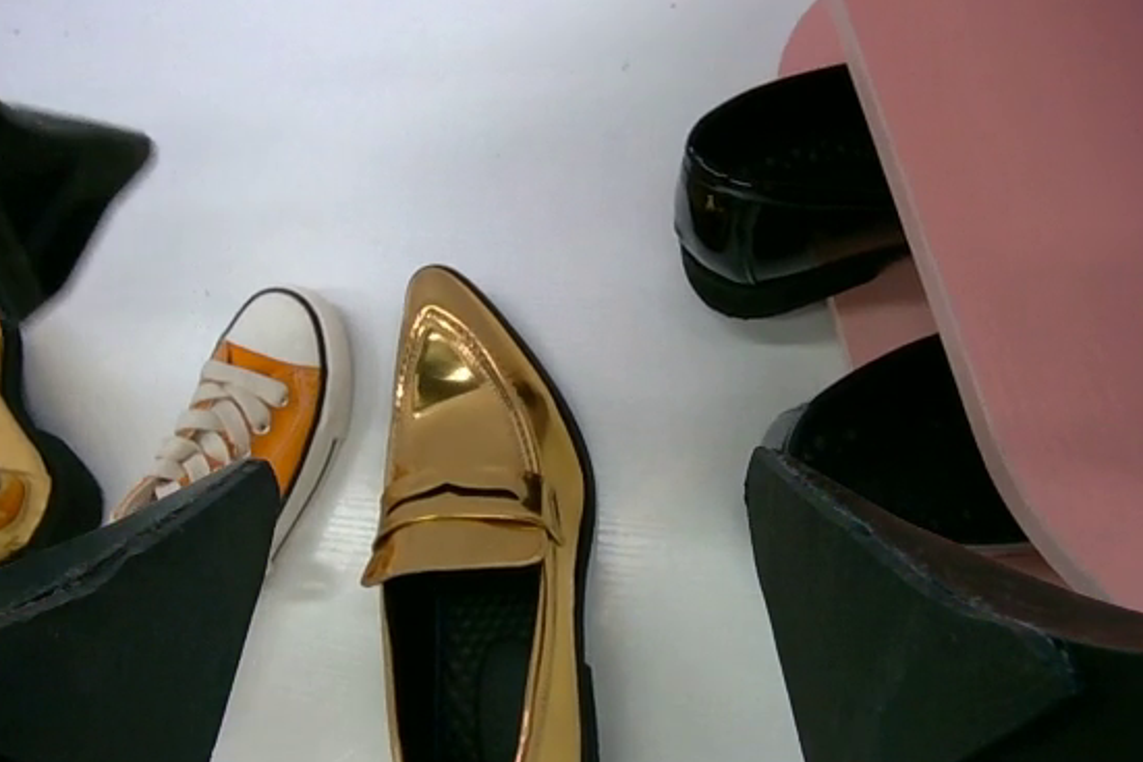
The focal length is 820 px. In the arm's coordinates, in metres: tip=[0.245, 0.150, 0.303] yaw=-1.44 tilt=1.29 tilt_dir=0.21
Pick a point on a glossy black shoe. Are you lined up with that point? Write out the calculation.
Glossy black shoe: pixel (789, 225)
Where the gripper would land if lowered straight down: (673, 626)
Gap right in the image ≈ 0.071 m
Gap up in the image ≈ 0.150 m
Image right, in the arm's axes = (cos(yaw), sin(yaw)) = (cos(-1.44), sin(-1.44)) = (0.130, -0.991)
Image up, in the arm's axes = (-sin(yaw), cos(yaw)) = (0.991, 0.130)
Move = gap right × image right + gap up × image up = 0.071 × (0.130, -0.991) + 0.150 × (0.991, 0.130) = (0.158, -0.051) m
New position = tip + move = (0.245, 0.150) + (0.158, -0.051) = (0.403, 0.099) m
Length of the move = √(0.158² + (-0.051)²) = 0.166 m
Lined up (within 0.02 m)? 0.166 ≥ 0.02, so no
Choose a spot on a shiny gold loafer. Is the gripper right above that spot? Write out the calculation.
Shiny gold loafer: pixel (480, 553)
Where the gripper would land if lowered straight down: (673, 626)
Gap right in the image ≈ -0.070 m
Gap up in the image ≈ 0.023 m
Image right, in the arm's axes = (cos(yaw), sin(yaw)) = (cos(-1.44), sin(-1.44)) = (0.130, -0.991)
Image up, in the arm's axes = (-sin(yaw), cos(yaw)) = (0.991, 0.130)
Move = gap right × image right + gap up × image up = -0.070 × (0.130, -0.991) + 0.023 × (0.991, 0.130) = (0.014, 0.072) m
New position = tip + move = (0.245, 0.150) + (0.014, 0.072) = (0.259, 0.222) m
Length of the move = √(0.014² + 0.072²) = 0.073 m
Lined up (within 0.02 m)? 0.073 ≥ 0.02, so no
